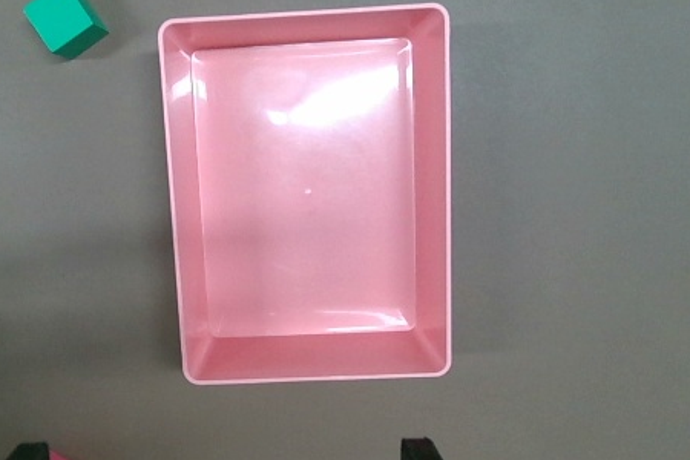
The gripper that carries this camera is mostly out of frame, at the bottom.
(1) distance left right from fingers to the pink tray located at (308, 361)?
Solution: Just about 56mm to the right.
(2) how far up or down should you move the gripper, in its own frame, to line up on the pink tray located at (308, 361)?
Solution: It's 110mm down.
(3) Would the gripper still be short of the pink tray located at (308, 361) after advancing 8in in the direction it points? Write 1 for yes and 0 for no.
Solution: 1
